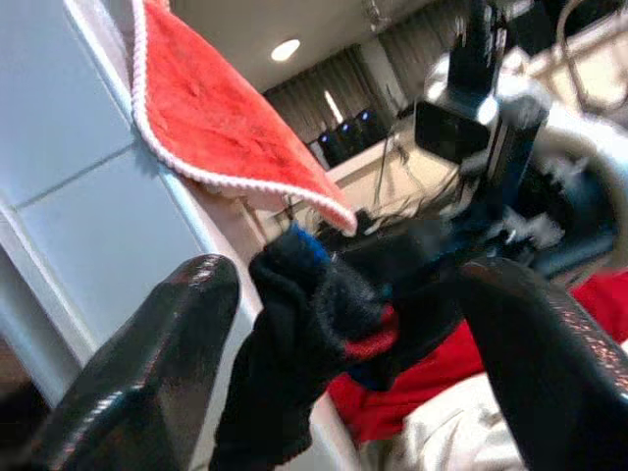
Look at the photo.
- Point (407, 417) and point (233, 228): which one is nearer to the camera?
= point (407, 417)
- From where this photo was taken, how far away is point (160, 235)? (in centimetres) A rough figure will do. Digits only.
= 34
- Is point (329, 419) or is point (74, 47) the farther one from the camera?
= point (329, 419)
